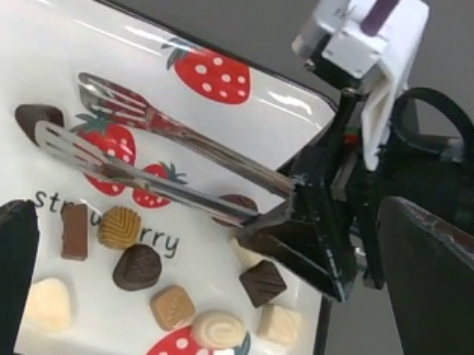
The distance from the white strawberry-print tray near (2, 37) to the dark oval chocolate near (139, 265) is 19.2 cm.
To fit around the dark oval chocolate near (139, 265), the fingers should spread 3.1 cm.
